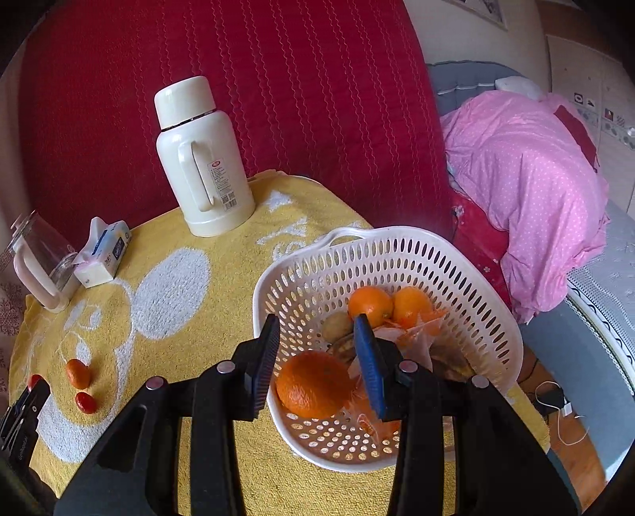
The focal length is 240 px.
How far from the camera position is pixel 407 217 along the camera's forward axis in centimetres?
93.6

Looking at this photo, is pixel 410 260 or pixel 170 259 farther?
pixel 170 259

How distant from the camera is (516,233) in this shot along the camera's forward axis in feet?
2.15

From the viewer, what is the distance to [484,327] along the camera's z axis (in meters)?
0.15

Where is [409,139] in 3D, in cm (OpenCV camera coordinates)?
(36.6, -46.6, 81.0)

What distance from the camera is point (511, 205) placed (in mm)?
683

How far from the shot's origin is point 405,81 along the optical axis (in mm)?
718

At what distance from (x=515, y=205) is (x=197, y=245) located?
1.00 metres

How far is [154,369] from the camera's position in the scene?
0.657 feet

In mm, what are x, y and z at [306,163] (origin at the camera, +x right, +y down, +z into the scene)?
(-28, -320, 763)

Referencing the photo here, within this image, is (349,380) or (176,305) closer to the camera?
(349,380)

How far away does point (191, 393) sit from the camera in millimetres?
68

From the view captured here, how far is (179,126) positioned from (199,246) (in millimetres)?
182

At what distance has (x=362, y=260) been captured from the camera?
0.21 m

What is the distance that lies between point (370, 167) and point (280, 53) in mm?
525

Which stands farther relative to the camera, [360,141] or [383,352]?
[360,141]

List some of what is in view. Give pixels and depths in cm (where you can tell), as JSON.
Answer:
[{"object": "mandarin", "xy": [77, 372]}, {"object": "large orange", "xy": [313, 385], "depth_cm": 10.4}, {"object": "brownish fruit", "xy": [335, 326], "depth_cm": 20.3}, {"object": "white slotted basket", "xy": [488, 301], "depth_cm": 14.7}]

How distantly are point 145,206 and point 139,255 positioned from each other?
42.1 cm
